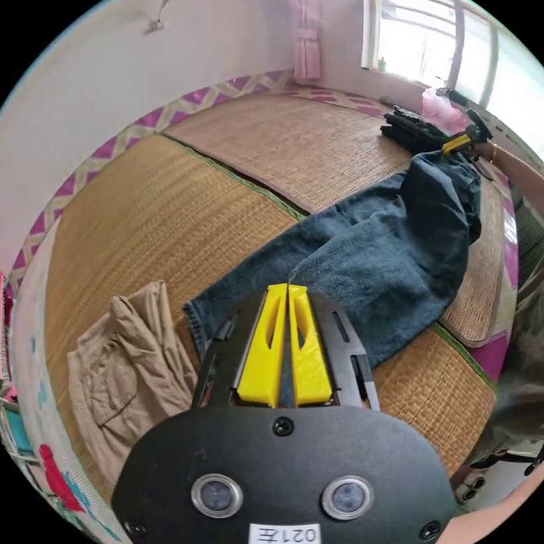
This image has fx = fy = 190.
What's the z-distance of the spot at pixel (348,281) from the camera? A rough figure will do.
456 mm
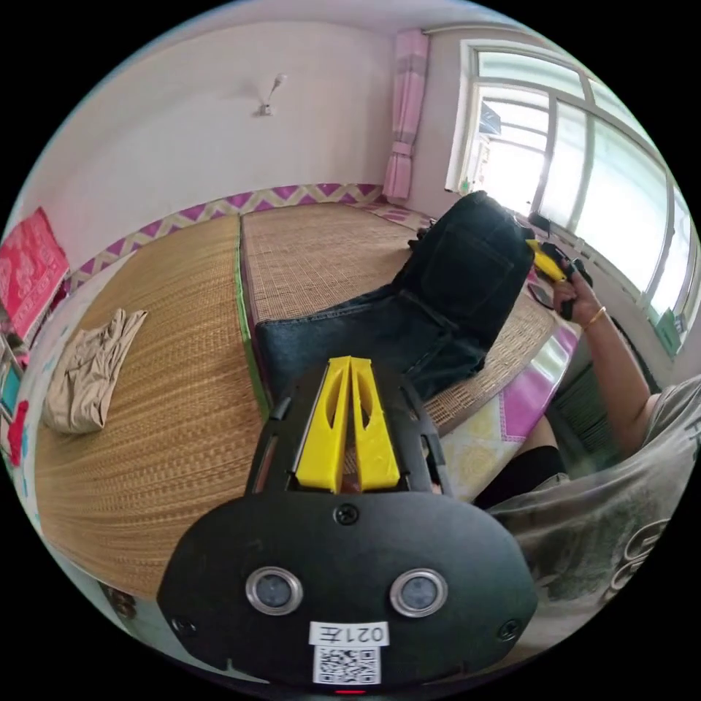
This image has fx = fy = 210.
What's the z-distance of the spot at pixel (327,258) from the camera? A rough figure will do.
1006 mm
